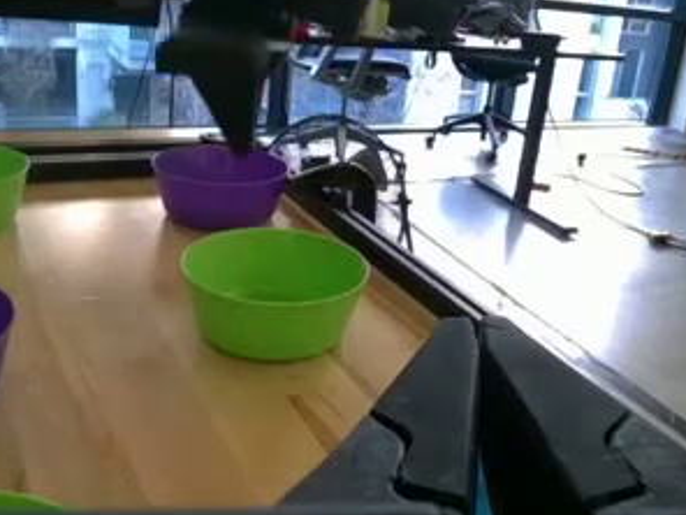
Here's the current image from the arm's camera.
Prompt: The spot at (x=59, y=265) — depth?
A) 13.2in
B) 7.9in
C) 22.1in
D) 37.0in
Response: C) 22.1in

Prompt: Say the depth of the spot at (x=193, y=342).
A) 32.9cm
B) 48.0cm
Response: B) 48.0cm

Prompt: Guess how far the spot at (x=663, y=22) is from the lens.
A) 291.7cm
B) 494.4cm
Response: B) 494.4cm

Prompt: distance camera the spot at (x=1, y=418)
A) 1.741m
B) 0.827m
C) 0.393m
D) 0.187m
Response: C) 0.393m

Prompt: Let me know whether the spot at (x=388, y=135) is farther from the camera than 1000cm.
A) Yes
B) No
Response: B) No

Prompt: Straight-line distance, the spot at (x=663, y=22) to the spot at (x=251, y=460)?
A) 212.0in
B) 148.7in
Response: A) 212.0in

